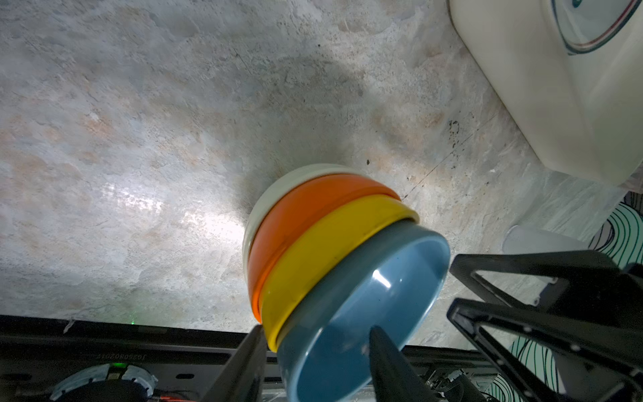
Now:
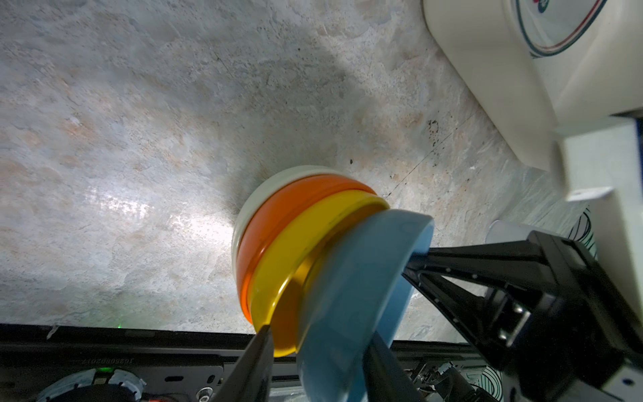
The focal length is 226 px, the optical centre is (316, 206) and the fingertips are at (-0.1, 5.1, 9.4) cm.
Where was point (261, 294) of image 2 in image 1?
[274, 296]
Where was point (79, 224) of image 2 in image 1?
[96, 220]
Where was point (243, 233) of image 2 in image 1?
[257, 232]
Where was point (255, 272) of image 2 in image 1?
[271, 273]
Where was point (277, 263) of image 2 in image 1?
[298, 266]
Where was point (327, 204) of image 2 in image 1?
[354, 208]
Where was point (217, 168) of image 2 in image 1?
[233, 167]
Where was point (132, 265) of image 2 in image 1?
[146, 262]
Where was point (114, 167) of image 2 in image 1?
[131, 164]
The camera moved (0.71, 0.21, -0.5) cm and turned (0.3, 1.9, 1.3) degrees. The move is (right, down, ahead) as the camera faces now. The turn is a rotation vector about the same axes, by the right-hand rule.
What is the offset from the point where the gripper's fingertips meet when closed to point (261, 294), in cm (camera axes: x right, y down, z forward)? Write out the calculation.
Same point in image 1: (274, 296)
Lens distortion: small
Without the rotation = (274, 296) rotated by (-0.3, -1.9, -1.3) degrees = (268, 299)
Disparity in x = 268 - 261 = 7 px, too small to triangulate
Depth by eye ≈ 11.1 cm
Right of the camera ≈ -2.7 cm
Down from the camera ≈ 4.0 cm
Offset = (right, down, depth) - fingertips = (-2.7, 4.0, 11.1) - (-0.1, 5.1, 9.4) = (-2.6, -1.1, 1.7) cm
Between the fingers? no
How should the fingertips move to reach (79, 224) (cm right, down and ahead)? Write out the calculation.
Same point in image 1: (96, 220)
Lens distortion: small
Without the rotation = (96, 220) rotated by (-0.3, -1.9, -1.3) degrees = (81, 227)
Disparity in y = 227 - 224 = 3 px, too small to triangulate
Depth by eye ≈ 15.2 cm
Right of the camera = (x - centre x) × depth / focal length = (79 - 316) × 15.2 / 226 = -15.9 cm
Down from the camera = (y - centre y) × depth / focal length = (224 - 206) × 15.2 / 226 = 1.2 cm
Offset = (right, down, depth) - fingertips = (-15.9, 1.2, 15.2) - (-0.1, 5.1, 9.4) = (-15.8, -3.9, 5.8) cm
Between the fingers? no
